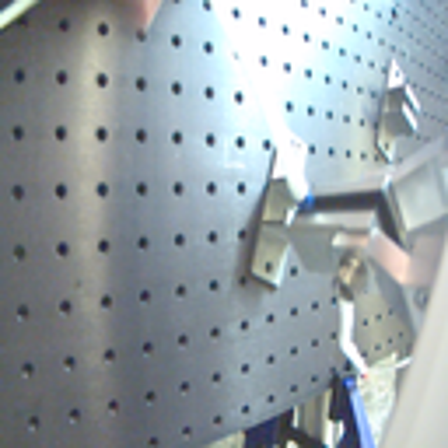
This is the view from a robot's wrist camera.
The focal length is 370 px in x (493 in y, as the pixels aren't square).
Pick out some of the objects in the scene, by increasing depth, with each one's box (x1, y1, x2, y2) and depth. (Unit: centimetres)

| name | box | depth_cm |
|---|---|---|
| perforated metal panel | [0, 0, 448, 448] | 21.5 |
| metal bracket | [252, 133, 308, 287] | 26.3 |
| metal bracket | [378, 60, 420, 161] | 34.1 |

